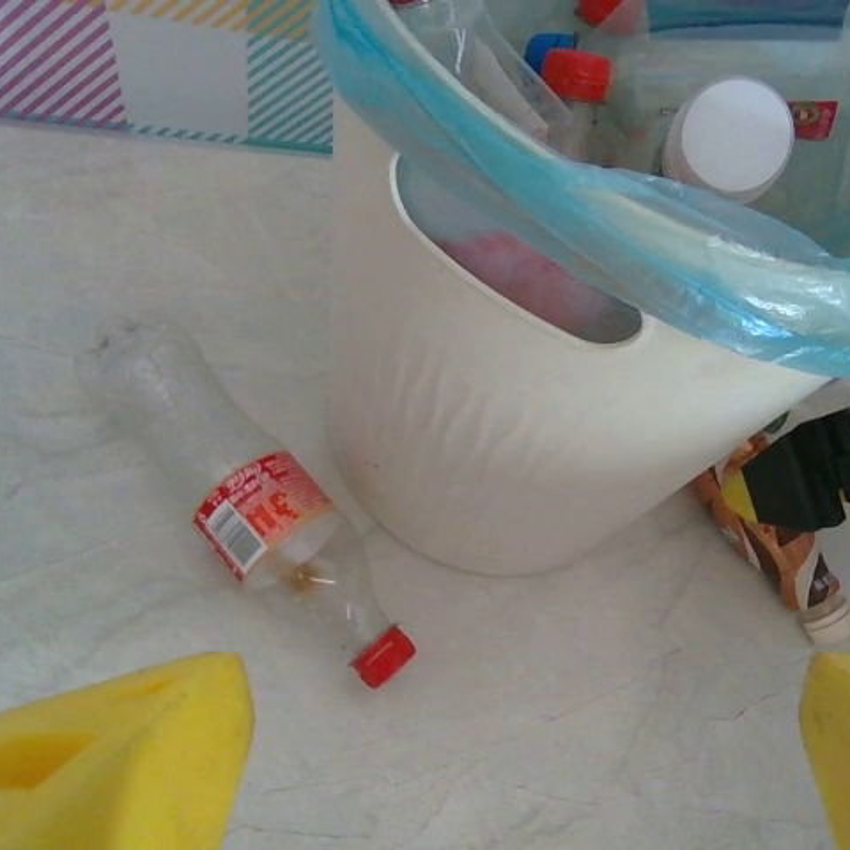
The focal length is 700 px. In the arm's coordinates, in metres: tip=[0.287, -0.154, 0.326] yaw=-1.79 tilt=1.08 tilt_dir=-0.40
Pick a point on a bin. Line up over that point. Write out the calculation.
Bin: at (479, 408)
Where the gripper would land: (320, 836)
Offset right in the image ≈ 0.023 m
Offset up in the image ≈ 0.132 m
Image right, in the arm's axes = (cos(yaw), sin(yaw)) = (cos(-1.79), sin(-1.79)) = (-0.217, -0.976)
Image up, in the arm's axes = (-sin(yaw), cos(yaw)) = (0.976, -0.217)
Move = offset right · image right + offset up · image up = 0.023 · (-0.217, -0.976) + 0.132 · (0.976, -0.217) = (0.124, -0.051) m
New position = tip + move = (0.287, -0.154) + (0.124, -0.051) = (0.411, -0.205) m
Length of the move = √(0.124² + (-0.051)²) = 0.134 m
Already lined up (within 0.02 m)? 0.134 ≥ 0.02, so no
